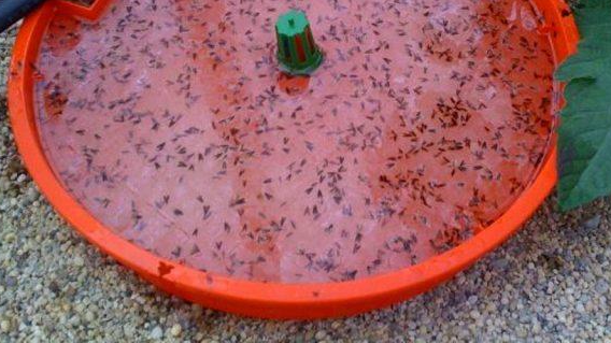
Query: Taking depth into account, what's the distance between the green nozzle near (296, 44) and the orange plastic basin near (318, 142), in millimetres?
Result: around 73 millimetres
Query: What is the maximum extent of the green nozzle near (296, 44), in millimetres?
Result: around 47 millimetres
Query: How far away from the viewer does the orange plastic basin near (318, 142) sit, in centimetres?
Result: around 89.9 centimetres
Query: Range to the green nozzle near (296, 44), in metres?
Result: around 0.899 metres
